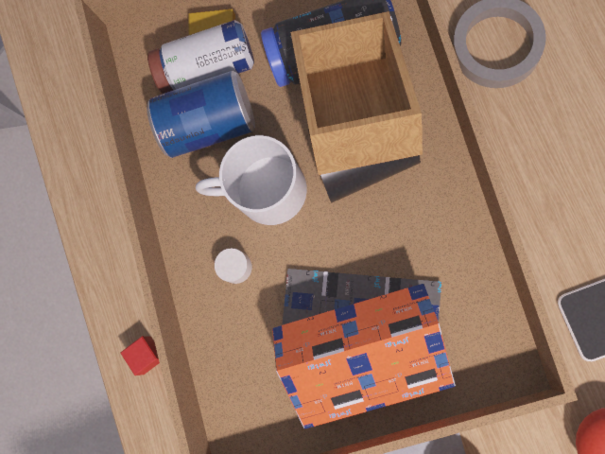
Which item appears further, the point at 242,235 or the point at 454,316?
the point at 242,235

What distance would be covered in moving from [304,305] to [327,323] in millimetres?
84

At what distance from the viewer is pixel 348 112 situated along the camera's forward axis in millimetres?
758

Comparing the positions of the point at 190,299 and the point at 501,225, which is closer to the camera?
the point at 501,225

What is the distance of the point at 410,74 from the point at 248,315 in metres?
0.345

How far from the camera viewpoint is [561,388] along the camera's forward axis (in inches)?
27.76

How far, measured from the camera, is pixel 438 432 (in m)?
0.702

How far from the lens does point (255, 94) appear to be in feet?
2.843

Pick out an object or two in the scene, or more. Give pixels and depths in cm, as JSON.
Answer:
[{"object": "can", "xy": [200, 114], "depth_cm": 79.6}, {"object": "mug", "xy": [259, 181], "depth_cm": 84.3}, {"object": "cap", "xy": [233, 266], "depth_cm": 80.8}]

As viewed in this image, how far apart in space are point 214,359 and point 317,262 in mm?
165

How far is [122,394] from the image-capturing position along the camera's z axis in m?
0.832

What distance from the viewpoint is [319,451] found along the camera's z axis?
786 mm

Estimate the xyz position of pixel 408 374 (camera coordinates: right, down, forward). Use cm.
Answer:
(10.8, 15.0, 71.8)

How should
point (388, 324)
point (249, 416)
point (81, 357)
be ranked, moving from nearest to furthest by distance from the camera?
1. point (388, 324)
2. point (249, 416)
3. point (81, 357)

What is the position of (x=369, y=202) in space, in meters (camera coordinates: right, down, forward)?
(0.078, -0.028, 0.824)

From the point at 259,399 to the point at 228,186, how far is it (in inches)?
9.63

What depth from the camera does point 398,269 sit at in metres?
0.806

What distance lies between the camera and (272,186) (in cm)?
84.0
